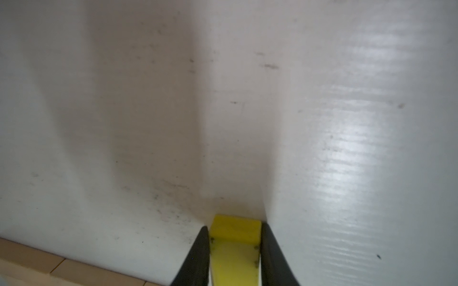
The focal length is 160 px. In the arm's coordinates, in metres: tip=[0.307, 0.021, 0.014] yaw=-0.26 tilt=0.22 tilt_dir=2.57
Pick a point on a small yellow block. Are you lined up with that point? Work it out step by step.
Small yellow block: at (235, 229)
Going straight down, the gripper lands at: (232, 232)
Gap right in the image ≈ 0.003 m
Gap up in the image ≈ 0.006 m
Image right, in the arm's axes = (cos(yaw), sin(yaw)) = (cos(-0.26), sin(-0.26)) = (0.966, -0.257)
Image up, in the arm's axes = (-sin(yaw), cos(yaw)) = (0.257, 0.966)
Move = gap right * image right + gap up * image up = 0.003 * (0.966, -0.257) + 0.006 * (0.257, 0.966) = (0.004, 0.005) m
Target = tip + move = (0.307, 0.021) + (0.004, 0.005) = (0.311, 0.026) m
Length of the move = sqrt(0.004^2 + 0.005^2) = 0.006 m
Lined up (within 0.02 m)? 0.006 < 0.02, so yes
